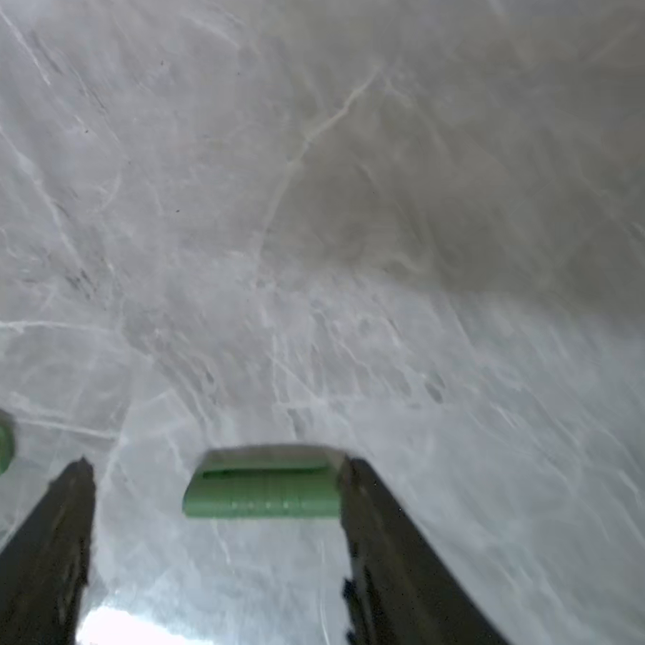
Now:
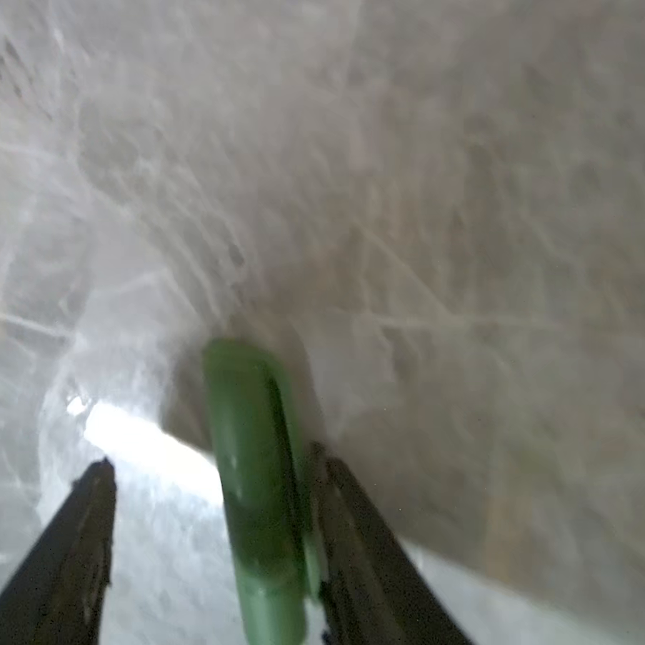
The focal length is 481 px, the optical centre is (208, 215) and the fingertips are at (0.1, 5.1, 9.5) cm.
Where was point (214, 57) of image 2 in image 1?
[192, 276]
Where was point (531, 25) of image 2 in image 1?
[331, 259]
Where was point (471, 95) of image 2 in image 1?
[311, 290]
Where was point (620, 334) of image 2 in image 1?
[392, 399]
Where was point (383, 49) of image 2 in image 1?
[271, 270]
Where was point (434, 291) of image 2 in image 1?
[308, 387]
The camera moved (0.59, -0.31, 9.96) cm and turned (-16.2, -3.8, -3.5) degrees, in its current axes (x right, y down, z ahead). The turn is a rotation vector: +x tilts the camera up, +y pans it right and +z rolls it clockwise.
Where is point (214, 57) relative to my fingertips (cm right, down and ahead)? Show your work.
Same point in image 1: (192, 276)
Lens distortion: small, but non-square pixels can throw off triangulation
Depth by eye ≈ 9.8 cm
Right of the camera ≈ 0.1 cm
Down from the camera ≈ -3.0 cm
Offset = (right, down, depth) − fingertips = (0.1, -3.0, 9.8) − (0.1, 5.1, 9.5) = (0.0, -8.1, 0.3) cm
Between the fingers? no
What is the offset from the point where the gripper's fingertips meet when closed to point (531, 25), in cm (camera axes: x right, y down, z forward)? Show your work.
Same point in image 1: (331, 259)
Lens distortion: small
With the camera's turn undone = (331, 259) rotated by (16.2, 3.8, 3.5) degrees = (369, 130)
Shift in x = 369 − 531 = -162 px
Pixels from centre = 369 − 208 = 161 px
Depth = (focal length × move right − pixels from centre × move ahead) / shift = (481 × 0.59 − 161 × 9.96) / (-162) = (283.79 − 1603.56) / (-162) = -1319.77 / (-162) = 8.1 cm
Right of the camera ≈ 5.5 cm
Down from the camera ≈ -3.0 cm
Offset = (right, down, depth) − fingertips = (5.5, -3.0, 8.1) − (0.1, 5.1, 9.5) = (5.4, -8.1, -1.4) cm
Between the fingers? no
